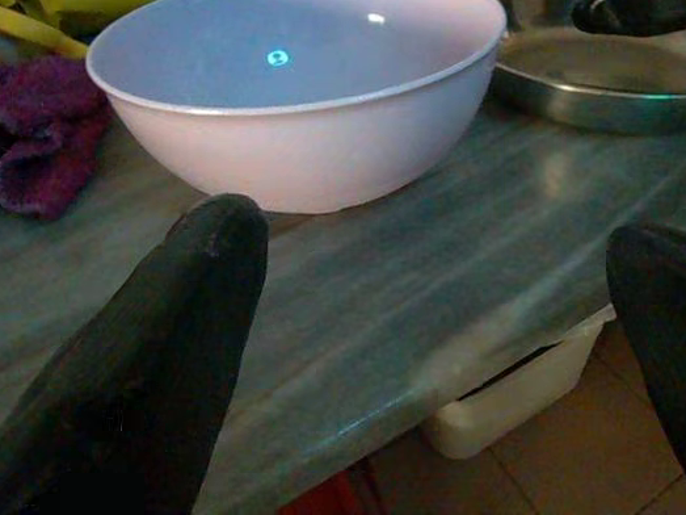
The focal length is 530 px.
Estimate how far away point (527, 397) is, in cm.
82.9
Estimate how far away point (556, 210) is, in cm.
19.9
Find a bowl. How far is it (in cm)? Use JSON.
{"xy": [306, 82], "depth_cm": 23.9}
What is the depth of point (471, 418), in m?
0.768
